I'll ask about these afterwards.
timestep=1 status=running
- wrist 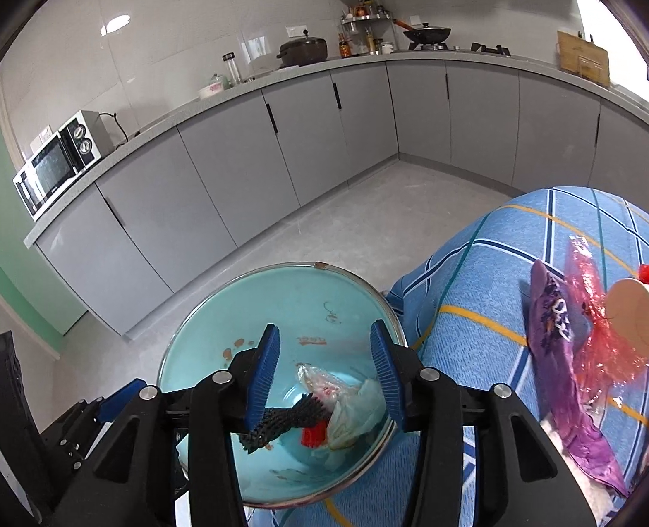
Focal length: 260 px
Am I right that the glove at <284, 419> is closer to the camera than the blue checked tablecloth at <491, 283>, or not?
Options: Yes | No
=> No
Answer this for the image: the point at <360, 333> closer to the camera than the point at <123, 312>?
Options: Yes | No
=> Yes
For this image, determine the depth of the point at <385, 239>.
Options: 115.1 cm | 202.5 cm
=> 115.1 cm
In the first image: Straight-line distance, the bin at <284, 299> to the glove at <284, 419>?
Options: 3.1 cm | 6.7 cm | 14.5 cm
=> 14.5 cm
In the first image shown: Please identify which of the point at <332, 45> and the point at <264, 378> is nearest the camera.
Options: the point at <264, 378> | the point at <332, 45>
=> the point at <264, 378>
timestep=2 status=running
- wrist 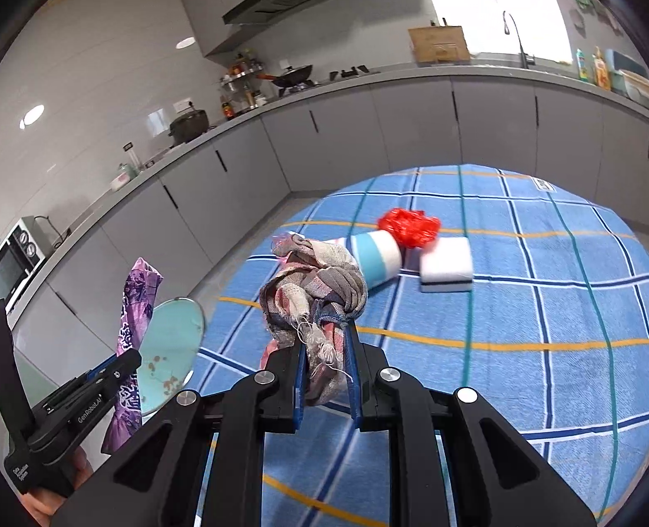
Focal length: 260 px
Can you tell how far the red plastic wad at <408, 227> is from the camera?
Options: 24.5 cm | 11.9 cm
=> 24.5 cm
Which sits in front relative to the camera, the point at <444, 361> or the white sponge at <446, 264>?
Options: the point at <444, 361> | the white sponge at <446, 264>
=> the point at <444, 361>
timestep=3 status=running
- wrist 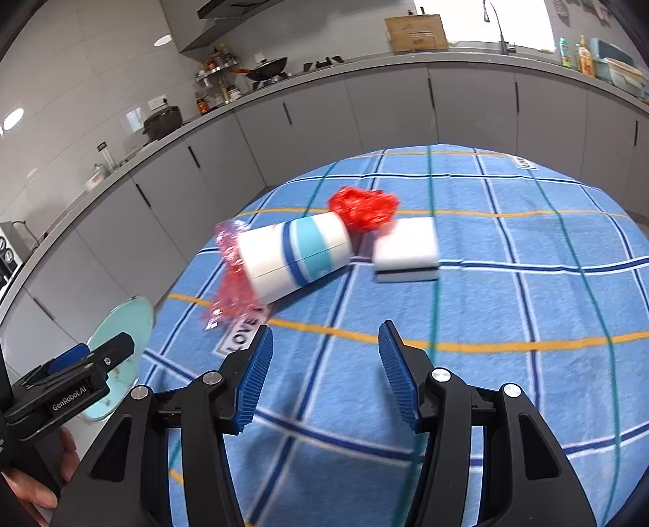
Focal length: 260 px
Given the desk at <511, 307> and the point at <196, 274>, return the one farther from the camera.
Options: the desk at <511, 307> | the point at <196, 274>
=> the point at <196, 274>
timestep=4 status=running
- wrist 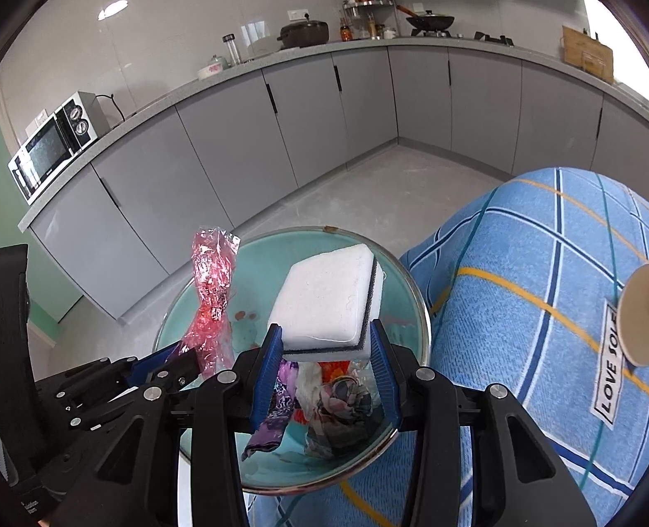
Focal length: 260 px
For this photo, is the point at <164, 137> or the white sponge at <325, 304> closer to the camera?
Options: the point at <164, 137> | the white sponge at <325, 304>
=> the white sponge at <325, 304>
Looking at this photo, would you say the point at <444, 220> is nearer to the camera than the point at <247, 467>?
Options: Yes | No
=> No
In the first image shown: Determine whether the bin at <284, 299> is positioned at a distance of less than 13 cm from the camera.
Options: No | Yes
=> No
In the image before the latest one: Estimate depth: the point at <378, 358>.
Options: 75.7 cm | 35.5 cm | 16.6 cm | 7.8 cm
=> 16.6 cm
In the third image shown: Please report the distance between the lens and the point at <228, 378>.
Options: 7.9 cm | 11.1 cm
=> 7.9 cm
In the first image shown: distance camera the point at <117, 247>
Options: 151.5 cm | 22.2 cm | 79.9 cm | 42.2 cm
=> 79.9 cm
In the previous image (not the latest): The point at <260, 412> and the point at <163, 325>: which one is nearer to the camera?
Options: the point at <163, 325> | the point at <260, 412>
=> the point at <260, 412>
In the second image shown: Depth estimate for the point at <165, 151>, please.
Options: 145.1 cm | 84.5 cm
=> 145.1 cm
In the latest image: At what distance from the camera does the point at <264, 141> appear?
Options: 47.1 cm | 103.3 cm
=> 103.3 cm
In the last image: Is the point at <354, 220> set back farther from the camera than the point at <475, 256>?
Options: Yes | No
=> Yes
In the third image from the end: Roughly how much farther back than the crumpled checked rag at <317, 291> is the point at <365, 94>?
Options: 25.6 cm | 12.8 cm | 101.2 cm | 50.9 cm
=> 101.2 cm
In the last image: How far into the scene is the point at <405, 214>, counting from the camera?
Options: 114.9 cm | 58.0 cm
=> 114.9 cm
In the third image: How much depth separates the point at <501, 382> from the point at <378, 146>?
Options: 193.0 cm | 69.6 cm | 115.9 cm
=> 115.9 cm
